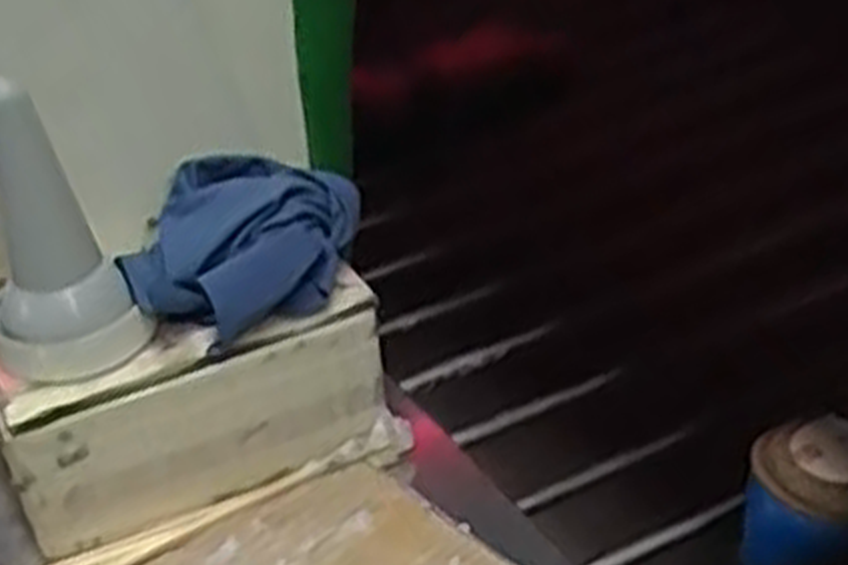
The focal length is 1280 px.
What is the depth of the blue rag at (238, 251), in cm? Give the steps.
Edge pixels: (118, 257), (347, 256)
Physical size ≈ 11.4 cm
Size in the image = √((347 − 118)² + (257 − 256)²) = 229 px
Distance from the camera = focal length × physical size ÷ size in the image = 1280 × 11.4 ÷ 229 = 63.7 cm
